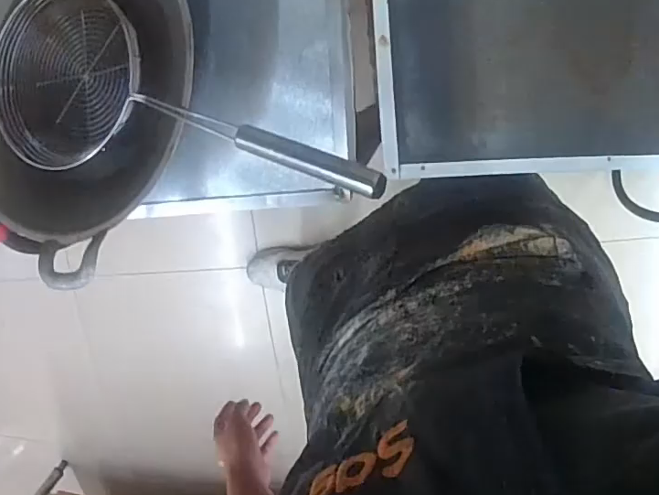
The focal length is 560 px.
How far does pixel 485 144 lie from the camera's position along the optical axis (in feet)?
1.539

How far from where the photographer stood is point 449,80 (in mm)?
456

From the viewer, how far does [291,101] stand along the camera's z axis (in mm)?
470

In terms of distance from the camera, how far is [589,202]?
1385mm

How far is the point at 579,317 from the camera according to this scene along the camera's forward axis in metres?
0.346
